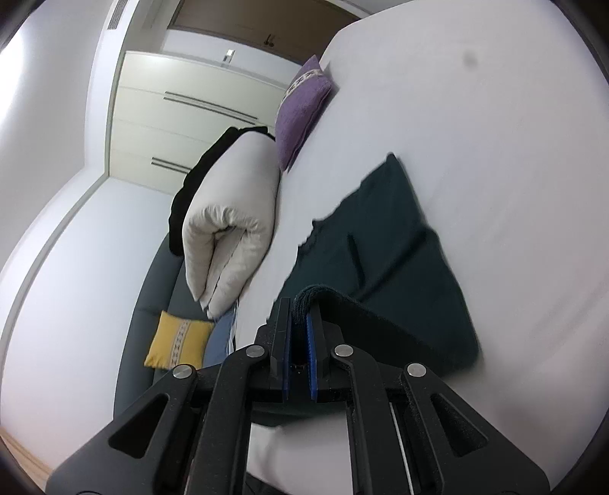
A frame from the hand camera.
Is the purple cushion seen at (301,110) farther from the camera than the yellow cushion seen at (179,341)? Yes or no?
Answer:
No
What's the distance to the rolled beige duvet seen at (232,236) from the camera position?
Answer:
About 0.97 meters
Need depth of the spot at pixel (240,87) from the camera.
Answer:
About 1.97 meters
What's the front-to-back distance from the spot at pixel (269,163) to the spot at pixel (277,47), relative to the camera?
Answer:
About 0.72 meters
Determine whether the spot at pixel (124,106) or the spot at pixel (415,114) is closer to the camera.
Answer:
The spot at pixel (415,114)
